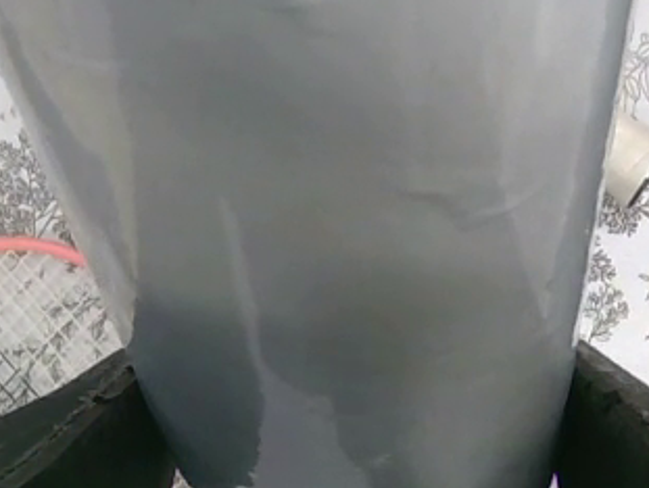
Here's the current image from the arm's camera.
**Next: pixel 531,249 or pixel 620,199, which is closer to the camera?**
Pixel 531,249

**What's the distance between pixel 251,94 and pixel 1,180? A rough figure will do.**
Roughly 0.37 metres

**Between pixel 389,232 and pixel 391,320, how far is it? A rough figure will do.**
Roughly 0.01 metres

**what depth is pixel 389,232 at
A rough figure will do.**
Roughly 0.07 metres

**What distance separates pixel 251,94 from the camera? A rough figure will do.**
Roughly 0.06 metres

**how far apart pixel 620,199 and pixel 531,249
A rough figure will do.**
Roughly 0.24 metres

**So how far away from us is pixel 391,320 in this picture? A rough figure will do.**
Roughly 0.08 metres

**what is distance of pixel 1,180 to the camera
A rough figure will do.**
Roughly 0.40 metres

